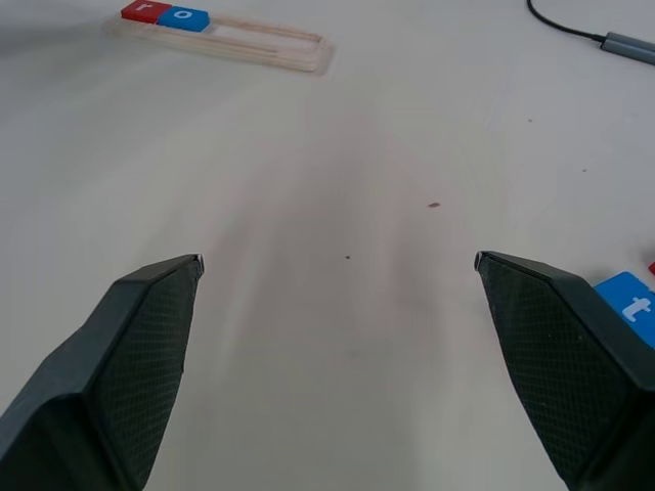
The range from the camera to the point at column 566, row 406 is 68mm.
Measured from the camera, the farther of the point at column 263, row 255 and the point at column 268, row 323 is the point at column 263, row 255.
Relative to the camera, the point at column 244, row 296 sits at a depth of 176mm.
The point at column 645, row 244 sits 212mm from the camera.
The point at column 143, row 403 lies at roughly 68mm from the camera.
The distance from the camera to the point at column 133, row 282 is 75mm.
